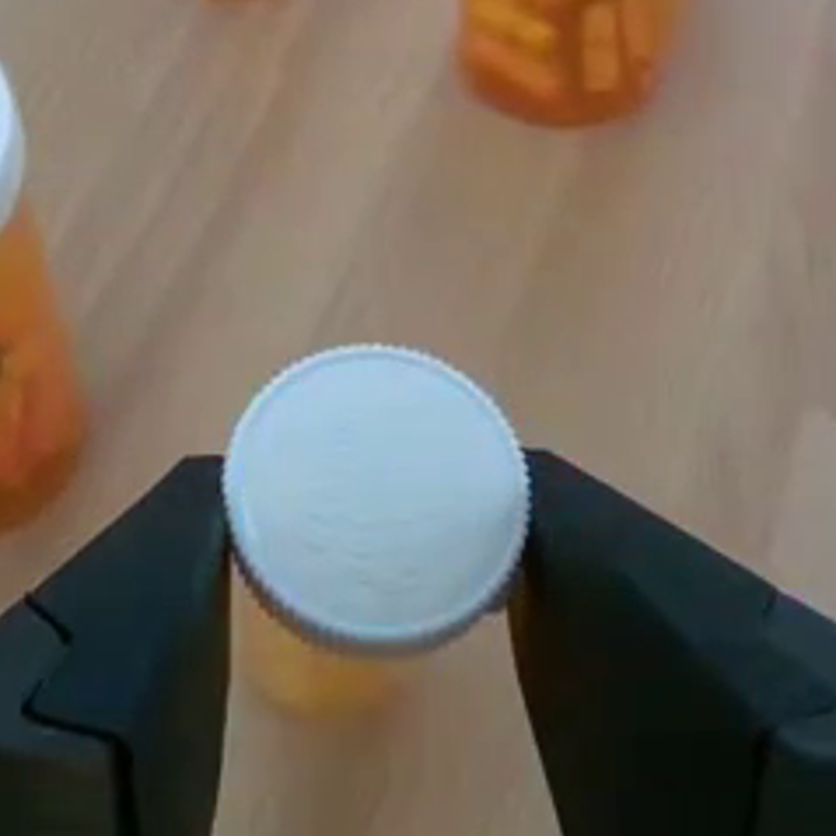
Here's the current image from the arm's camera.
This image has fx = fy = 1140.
Could a parallel gripper set to 0.43 inches close around the white cap at (372,470)?
A: No
B: Yes
Answer:
A: No
Please report the distance between the lens and the white cap at (372,470).
A: 7.7 inches
B: 3.8 inches
Answer:
B: 3.8 inches
